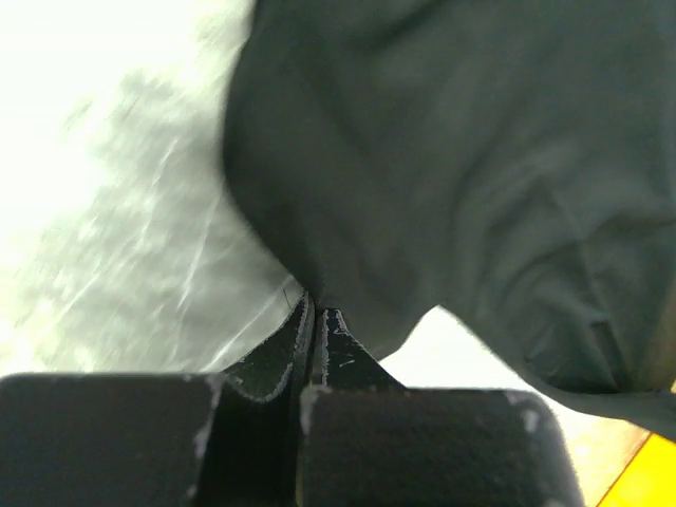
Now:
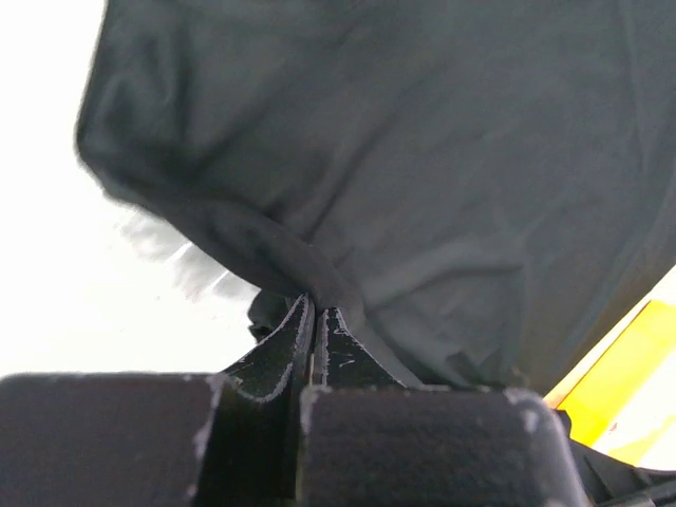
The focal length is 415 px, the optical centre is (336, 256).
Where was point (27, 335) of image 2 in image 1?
hidden
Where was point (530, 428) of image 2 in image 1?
on the gripper
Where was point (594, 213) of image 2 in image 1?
out of view
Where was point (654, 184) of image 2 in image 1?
out of view
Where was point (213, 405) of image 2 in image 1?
on the gripper
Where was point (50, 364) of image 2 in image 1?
hidden
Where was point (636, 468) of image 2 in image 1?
out of view
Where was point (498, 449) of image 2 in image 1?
on the gripper
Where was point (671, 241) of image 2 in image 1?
out of view
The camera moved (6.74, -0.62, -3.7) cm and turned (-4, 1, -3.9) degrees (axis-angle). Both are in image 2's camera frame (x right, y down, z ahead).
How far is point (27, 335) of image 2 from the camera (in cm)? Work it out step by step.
Same point in image 1: hidden, so can't triangulate
Depth ~ 21.9 cm
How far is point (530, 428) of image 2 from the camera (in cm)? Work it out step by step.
Same point in image 1: it moves with the camera, so can't triangulate
Depth ~ 3.1 cm
